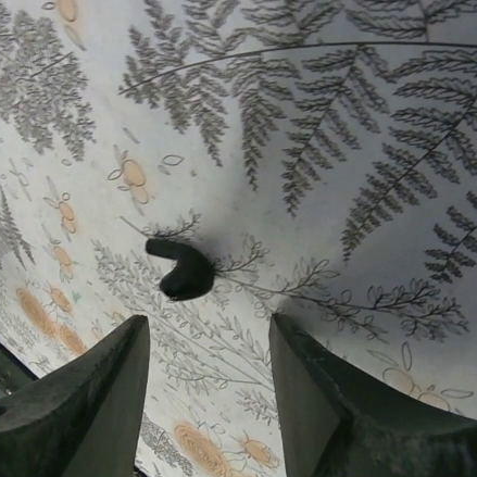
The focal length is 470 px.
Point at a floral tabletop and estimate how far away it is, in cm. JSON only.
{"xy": [422, 140], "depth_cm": 9.2}
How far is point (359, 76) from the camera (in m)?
0.093
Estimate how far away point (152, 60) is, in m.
0.127
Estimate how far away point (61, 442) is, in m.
0.066
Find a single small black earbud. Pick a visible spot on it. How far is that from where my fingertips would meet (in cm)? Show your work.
Where the fingertips would meet: at (209, 324), depth ≈ 14.9 cm
Single small black earbud: at (183, 267), depth ≈ 15.6 cm
Ahead = object depth − fingertip depth = 15.6 − 14.9 = 0.7 cm
Right of the fingertips ≈ -0.9 cm
Down from the fingertips ≈ -1.8 cm
Straight-line distance = √(ahead² + right² + down²) = √(0.7² + (-0.9)² + (-1.8)²) = 2.1 cm
